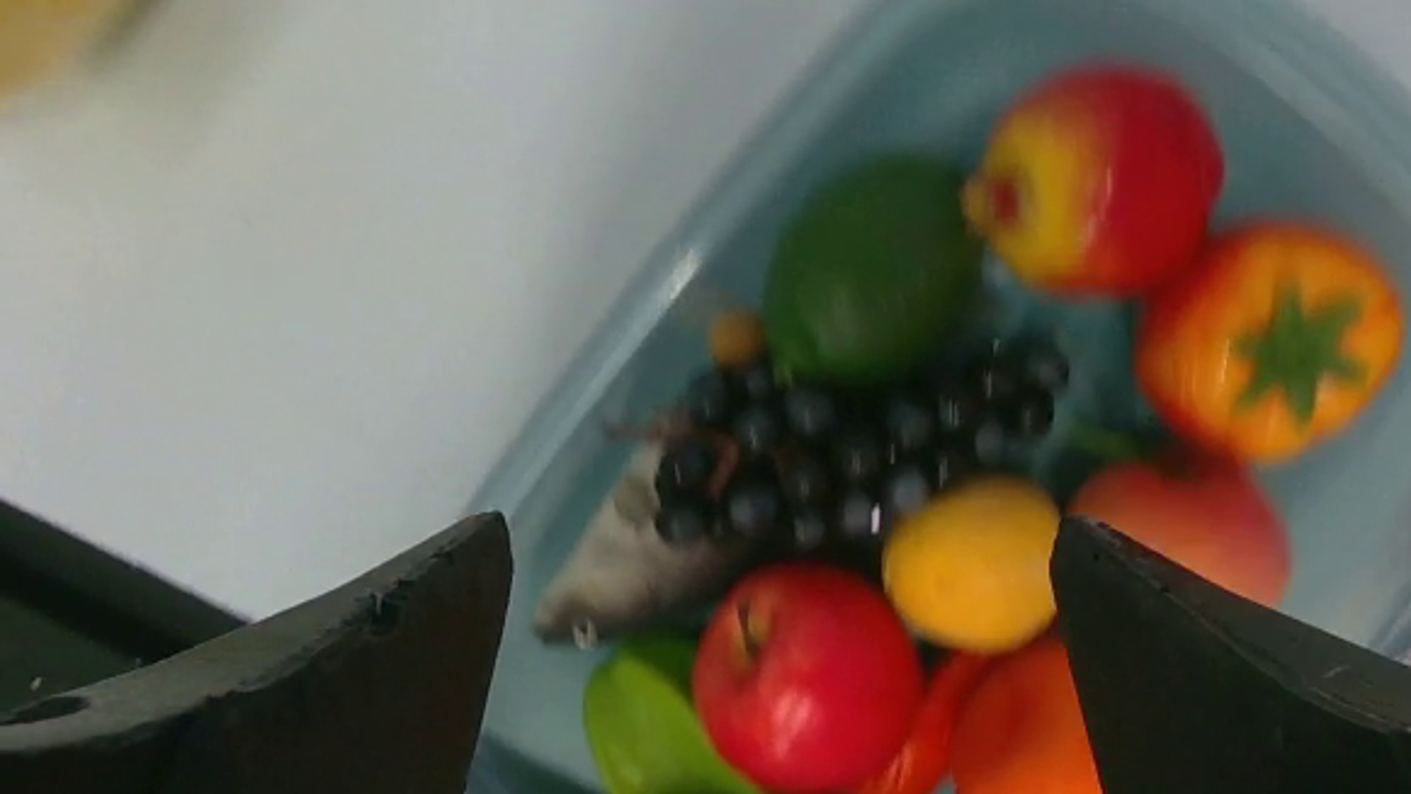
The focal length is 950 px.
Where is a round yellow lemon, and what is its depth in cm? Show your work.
Location: (967, 579)
Opposite edges: (966, 648), (975, 481)
Size in the image = √((975 - 966)² + (648 - 481)²) = 167 px
True size ≈ 5.5 cm
Distance from the camera = focal length × true size / size in the image = 950 × 5.5 / 167 = 31.3 cm
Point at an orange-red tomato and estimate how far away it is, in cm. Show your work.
Location: (1271, 343)
Opposite edges: (1176, 431), (1364, 251)
Size in the image = √((1364 - 1176)² + (431 - 251)²) = 260 px
True size ≈ 7.8 cm
Distance from the camera = focal length × true size / size in the image = 950 × 7.8 / 260 = 28.5 cm
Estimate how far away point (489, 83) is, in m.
0.362
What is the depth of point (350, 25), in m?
0.363
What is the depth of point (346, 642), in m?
0.094
